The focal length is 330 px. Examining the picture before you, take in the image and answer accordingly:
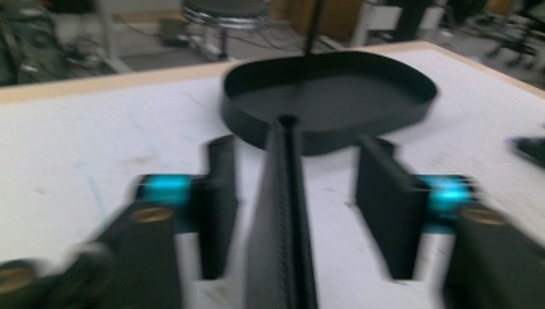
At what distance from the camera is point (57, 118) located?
29.9 centimetres

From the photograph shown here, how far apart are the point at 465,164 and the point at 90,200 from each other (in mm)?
353

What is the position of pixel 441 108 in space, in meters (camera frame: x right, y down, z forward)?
(0.231, -0.063, 0.445)

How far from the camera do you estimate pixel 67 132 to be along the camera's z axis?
0.937 feet

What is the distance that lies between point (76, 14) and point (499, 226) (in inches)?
109.46

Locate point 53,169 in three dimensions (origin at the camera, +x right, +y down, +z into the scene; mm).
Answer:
(-171, 12, 248)

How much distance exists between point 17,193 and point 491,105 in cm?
57.7

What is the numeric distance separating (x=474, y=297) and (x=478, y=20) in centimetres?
457.6

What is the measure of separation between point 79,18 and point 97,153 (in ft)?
7.898

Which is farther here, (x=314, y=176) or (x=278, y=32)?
(x=278, y=32)

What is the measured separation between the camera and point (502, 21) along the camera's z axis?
3.653 metres

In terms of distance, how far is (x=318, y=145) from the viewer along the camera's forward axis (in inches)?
11.99

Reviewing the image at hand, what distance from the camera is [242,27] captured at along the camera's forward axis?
3.622ft

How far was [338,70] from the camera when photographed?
475 mm

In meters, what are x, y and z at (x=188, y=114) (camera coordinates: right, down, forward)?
(-0.087, -0.042, 0.337)

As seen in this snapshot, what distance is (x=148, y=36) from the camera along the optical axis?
83.82 inches

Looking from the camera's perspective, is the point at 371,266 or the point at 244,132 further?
the point at 244,132

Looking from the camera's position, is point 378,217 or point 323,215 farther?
point 323,215

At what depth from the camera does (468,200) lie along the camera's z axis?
0.077 metres

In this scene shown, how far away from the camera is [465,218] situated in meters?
0.069

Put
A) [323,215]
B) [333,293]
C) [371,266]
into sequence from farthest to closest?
1. [323,215]
2. [371,266]
3. [333,293]

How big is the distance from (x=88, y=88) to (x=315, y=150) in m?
0.252

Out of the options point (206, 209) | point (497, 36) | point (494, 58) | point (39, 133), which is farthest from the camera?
point (497, 36)
